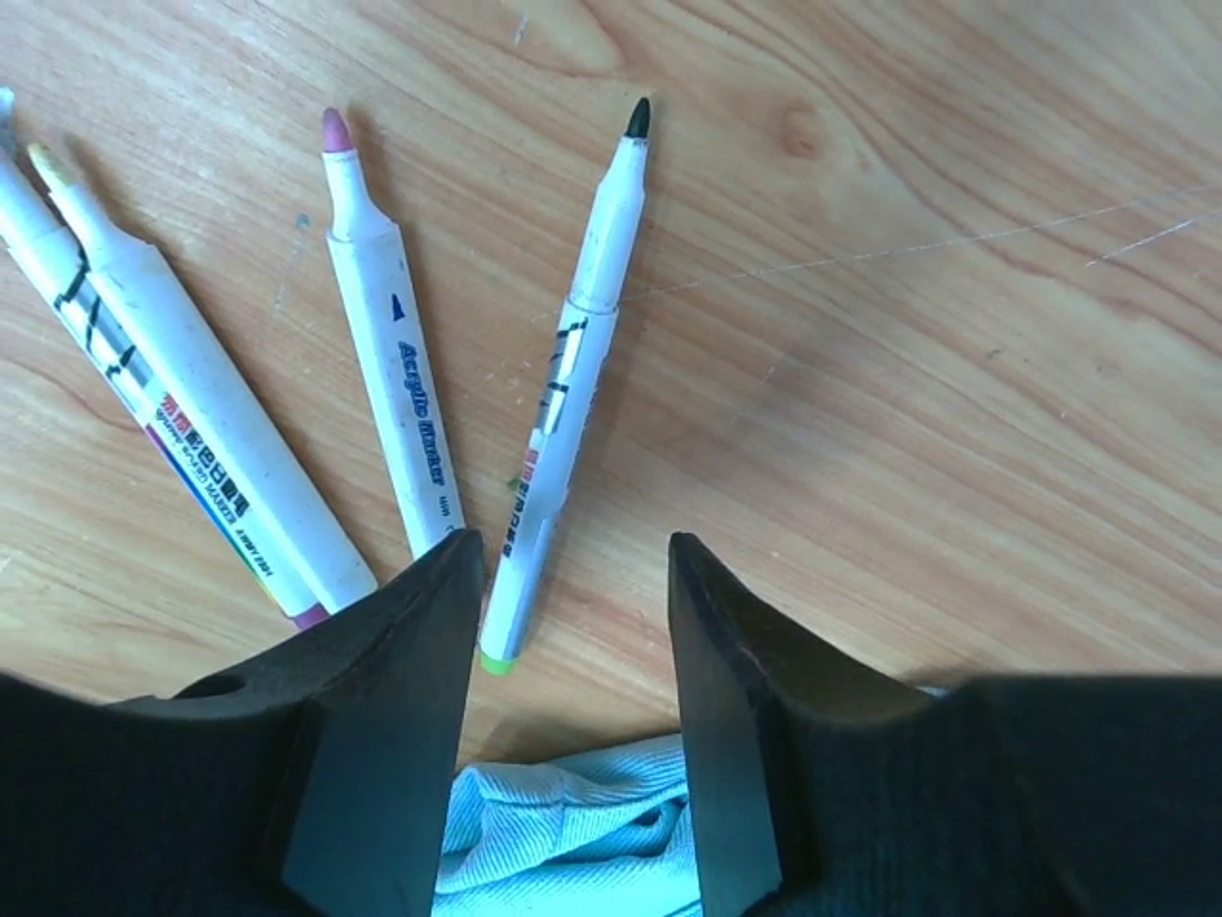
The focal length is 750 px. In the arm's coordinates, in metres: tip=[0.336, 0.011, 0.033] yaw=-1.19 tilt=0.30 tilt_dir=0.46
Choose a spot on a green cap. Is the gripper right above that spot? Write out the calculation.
Green cap: at (499, 667)
Spot straight below the gripper: (578, 495)
Gap right in the image ≈ -0.020 m
Gap up in the image ≈ -0.047 m
Image right, in the arm's axes = (cos(yaw), sin(yaw)) = (cos(-1.19), sin(-1.19)) = (0.372, -0.928)
Image up, in the arm's axes = (-sin(yaw), cos(yaw)) = (0.928, 0.372)
Move = gap right * image right + gap up * image up = -0.020 * (0.372, -0.928) + (-0.047) * (0.928, 0.372) = (-0.051, 0.001) m
Target = tip + move = (0.336, 0.011) + (-0.051, 0.001) = (0.285, 0.012) m
Distance to move = sqrt((-0.051)^2 + 0.001^2) = 0.051 m
Lined up (within 0.02 m)? 0.051 >= 0.02, so no
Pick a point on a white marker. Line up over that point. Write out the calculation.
White marker: at (134, 281)
Spot straight below the gripper: (578, 495)
Gap right in the image ≈ -0.079 m
Gap up in the image ≈ 0.051 m
Image right, in the arm's axes = (cos(yaw), sin(yaw)) = (cos(-1.19), sin(-1.19)) = (0.372, -0.928)
Image up, in the arm's axes = (-sin(yaw), cos(yaw)) = (0.928, 0.372)
Move = gap right * image right + gap up * image up = -0.079 * (0.372, -0.928) + 0.051 * (0.928, 0.372) = (0.018, 0.092) m
Target = tip + move = (0.336, 0.011) + (0.018, 0.092) = (0.354, 0.103) m
Distance to move = sqrt(0.018^2 + 0.092^2) = 0.094 m
Lined up before moving (within 0.02 m)? 0.094 >= 0.02, so no
